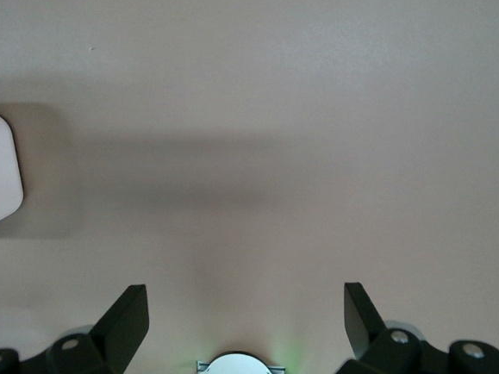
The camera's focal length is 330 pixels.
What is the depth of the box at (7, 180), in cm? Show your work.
Real span ≈ 16.5 cm
Edges: (7, 122), (7, 216)
Apparent span = 216 − 122 = 94 px
Distance = focal length × real span ÷ apparent span = 330 × 16.5 ÷ 94 = 57.9 cm
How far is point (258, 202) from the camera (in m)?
0.606
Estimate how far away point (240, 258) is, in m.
0.635
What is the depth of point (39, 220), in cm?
64.0
